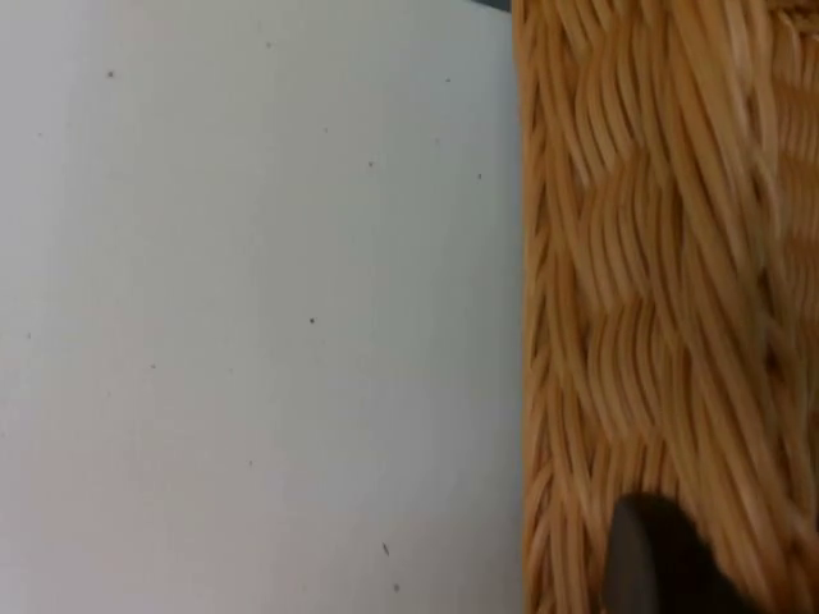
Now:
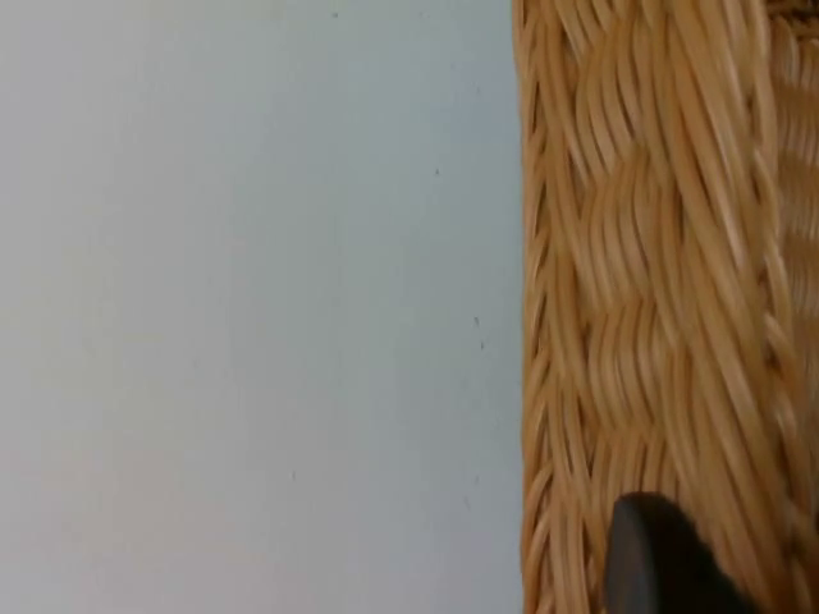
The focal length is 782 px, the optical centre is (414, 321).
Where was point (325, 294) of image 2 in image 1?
[119, 588]
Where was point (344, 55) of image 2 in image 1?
[124, 149]
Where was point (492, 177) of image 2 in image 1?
[386, 294]
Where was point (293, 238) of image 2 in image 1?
[49, 508]
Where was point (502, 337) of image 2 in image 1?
[418, 543]
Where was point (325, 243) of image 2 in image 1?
[112, 496]
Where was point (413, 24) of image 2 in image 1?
[244, 71]
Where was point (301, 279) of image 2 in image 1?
[70, 578]
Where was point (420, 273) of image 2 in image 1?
[284, 488]
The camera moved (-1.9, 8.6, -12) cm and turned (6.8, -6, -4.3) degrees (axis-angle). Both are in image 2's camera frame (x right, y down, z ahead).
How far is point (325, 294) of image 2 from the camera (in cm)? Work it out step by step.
Match in image 1: (119, 588)
Lens distortion: small
Corrected for the turn = (119, 588) rotated by (-6.8, 6, 4.3) degrees = (175, 664)
Shift in y = 664 - 294 = 370 px
Pixels from centre = 664 - 321 = 343 px
Depth = (focal length * move down - pixels from centre * move ahead) / shift = (782 * 8.6 - 343 * (-12)) / 370 = (6725.2 - (-4116)) / 370 = 10841.2 / 370 = 29.3 cm
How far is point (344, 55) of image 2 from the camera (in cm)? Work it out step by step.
Match in image 1: (124, 149)
Lens distortion: small
Corrected for the turn = (124, 149) rotated by (-6.8, 6, 4.3) degrees = (228, 231)
Shift in y = 231 - 55 = 176 px
Pixels from centre = 231 - 321 = -90 px
Depth = (focal length * move down - pixels from centre * move ahead) / shift = (782 * 8.6 - (-90) * (-12)) / 176 = (6725.2 - 1080) / 176 = 5645.2 / 176 = 32.1 cm
